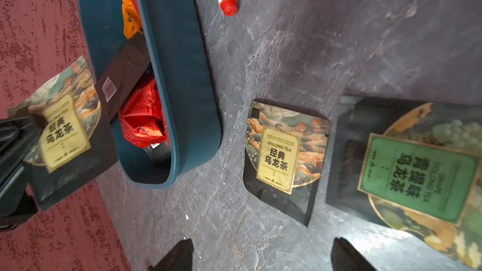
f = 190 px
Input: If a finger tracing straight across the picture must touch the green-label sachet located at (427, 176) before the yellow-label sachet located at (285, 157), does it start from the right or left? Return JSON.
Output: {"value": "right"}
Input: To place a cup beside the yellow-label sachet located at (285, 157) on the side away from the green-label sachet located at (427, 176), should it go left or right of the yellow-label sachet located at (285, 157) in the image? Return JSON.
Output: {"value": "left"}
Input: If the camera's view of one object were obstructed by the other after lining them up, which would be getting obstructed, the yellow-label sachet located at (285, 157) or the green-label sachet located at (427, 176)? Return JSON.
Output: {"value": "the yellow-label sachet"}
